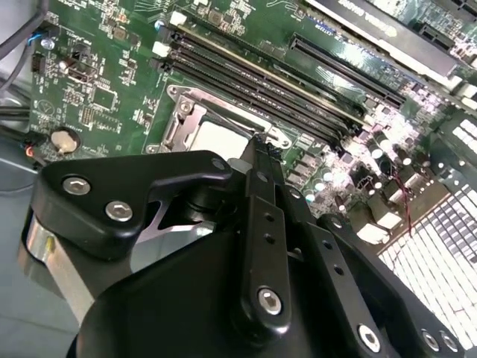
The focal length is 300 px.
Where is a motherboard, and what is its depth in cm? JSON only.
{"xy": [345, 83], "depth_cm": 20.4}
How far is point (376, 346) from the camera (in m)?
0.062
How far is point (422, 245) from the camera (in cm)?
21.7
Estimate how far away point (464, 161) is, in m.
0.194
